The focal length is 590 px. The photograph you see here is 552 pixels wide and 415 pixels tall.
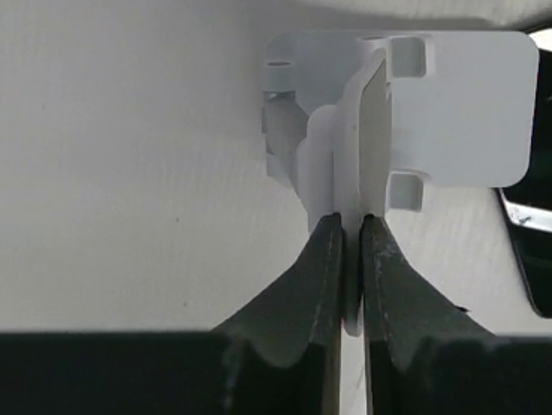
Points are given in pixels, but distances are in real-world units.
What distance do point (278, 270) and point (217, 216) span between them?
0.040m

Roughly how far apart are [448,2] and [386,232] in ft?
0.511

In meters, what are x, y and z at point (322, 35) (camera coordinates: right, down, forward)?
(0.019, -0.070, 0.233)

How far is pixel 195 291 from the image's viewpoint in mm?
302

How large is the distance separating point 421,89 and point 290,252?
106 millimetres

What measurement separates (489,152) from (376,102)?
0.259 feet

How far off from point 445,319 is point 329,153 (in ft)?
0.263

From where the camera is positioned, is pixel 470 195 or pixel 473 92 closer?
pixel 473 92

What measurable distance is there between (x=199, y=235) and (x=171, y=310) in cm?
4.4

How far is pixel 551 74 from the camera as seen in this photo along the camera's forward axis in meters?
0.243

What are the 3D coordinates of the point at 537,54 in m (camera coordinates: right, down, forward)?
(0.105, -0.061, 0.220)

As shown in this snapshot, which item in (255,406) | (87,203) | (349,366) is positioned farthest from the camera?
(349,366)

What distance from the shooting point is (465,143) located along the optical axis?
0.232m

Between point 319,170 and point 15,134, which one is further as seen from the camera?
point 15,134

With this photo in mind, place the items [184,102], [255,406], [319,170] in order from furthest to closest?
[184,102] → [319,170] → [255,406]

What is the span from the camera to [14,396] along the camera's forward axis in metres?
0.036

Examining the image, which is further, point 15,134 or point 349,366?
point 349,366

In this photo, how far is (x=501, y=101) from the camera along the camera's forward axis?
0.740 feet

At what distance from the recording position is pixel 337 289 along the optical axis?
3.98 inches

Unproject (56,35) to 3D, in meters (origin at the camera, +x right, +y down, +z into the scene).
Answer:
(-0.093, -0.074, 0.261)

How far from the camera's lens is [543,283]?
281mm

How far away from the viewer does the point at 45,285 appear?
30.6 centimetres

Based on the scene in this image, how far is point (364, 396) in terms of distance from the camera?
12.55 inches
